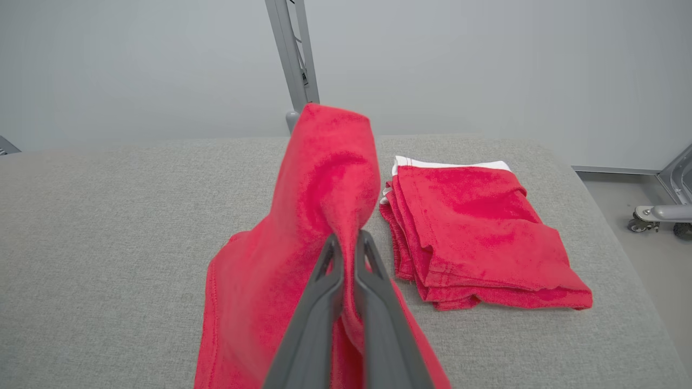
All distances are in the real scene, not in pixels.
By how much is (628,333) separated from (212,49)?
780 millimetres

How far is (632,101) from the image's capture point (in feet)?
1.851

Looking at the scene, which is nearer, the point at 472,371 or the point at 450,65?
the point at 472,371

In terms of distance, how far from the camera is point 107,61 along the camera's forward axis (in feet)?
1.939

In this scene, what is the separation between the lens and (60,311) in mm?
251

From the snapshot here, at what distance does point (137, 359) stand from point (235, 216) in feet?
0.519

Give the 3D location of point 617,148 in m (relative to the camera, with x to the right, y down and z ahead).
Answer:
(0.712, -0.176, 0.666)

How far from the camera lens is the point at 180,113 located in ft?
2.269

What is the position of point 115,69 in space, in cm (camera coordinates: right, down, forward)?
(-53.4, -34.2, 60.3)

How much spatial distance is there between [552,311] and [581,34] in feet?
1.839

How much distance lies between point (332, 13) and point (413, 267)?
1.687 ft

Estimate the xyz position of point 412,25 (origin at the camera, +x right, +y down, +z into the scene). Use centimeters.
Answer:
(13.0, -36.4, 50.3)

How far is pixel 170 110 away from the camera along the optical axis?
68.6 centimetres

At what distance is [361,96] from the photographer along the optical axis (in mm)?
630

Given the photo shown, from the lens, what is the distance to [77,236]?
1.006ft

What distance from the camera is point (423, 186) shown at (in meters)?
0.271

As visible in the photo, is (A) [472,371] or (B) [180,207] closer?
(A) [472,371]

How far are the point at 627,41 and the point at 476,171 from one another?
0.537 meters

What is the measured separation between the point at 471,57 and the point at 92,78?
34.43 inches

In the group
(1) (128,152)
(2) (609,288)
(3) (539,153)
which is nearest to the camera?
(2) (609,288)

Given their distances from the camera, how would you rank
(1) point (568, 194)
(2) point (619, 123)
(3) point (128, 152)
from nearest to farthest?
1. (1) point (568, 194)
2. (3) point (128, 152)
3. (2) point (619, 123)

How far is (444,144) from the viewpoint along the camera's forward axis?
383 mm

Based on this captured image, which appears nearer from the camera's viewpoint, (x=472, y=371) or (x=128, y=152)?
(x=472, y=371)
